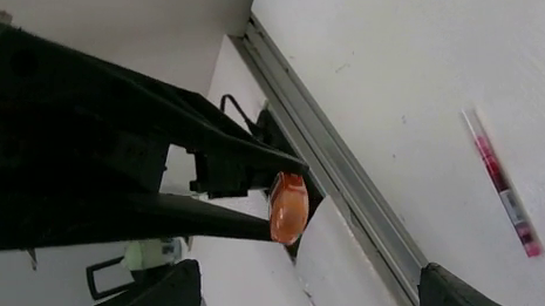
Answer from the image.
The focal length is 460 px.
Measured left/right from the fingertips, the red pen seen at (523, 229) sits 16.6 centimeters right.
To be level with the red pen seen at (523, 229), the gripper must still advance 15.1 centimeters.
